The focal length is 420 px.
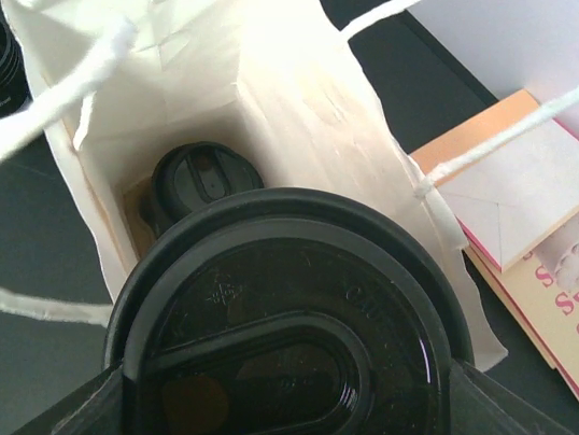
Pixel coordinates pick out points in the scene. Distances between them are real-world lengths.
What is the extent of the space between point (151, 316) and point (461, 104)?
0.540m

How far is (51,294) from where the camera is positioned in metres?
0.378

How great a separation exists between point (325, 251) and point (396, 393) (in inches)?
1.32

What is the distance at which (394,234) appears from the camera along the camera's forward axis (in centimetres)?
9.9

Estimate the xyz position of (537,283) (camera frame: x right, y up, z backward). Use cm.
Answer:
(25.9, -6.9, -44.1)

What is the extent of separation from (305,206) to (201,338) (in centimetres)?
3.8

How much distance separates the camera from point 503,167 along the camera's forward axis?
482 mm

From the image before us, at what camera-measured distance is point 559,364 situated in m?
0.421

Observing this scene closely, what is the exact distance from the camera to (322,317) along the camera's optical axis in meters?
0.088

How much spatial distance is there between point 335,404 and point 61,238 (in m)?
0.385

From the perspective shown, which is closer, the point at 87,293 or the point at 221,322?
the point at 221,322

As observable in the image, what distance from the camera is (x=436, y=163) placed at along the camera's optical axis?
478 mm

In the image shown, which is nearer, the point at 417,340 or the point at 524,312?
the point at 417,340

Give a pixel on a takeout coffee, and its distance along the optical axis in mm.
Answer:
[282, 351], 89 mm

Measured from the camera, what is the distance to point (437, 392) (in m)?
0.086

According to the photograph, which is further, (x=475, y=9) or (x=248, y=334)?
(x=475, y=9)

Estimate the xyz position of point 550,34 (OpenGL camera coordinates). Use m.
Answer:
(0.290, 0.202, -0.479)

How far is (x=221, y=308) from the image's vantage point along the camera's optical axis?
0.293 feet
